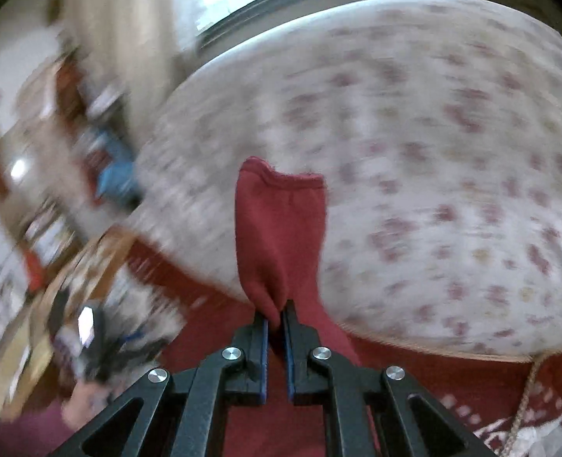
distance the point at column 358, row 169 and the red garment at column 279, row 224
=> 249 millimetres
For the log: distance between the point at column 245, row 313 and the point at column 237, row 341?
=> 391 millimetres
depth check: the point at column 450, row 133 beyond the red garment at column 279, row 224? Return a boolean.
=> true
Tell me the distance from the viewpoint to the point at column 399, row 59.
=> 243 millimetres
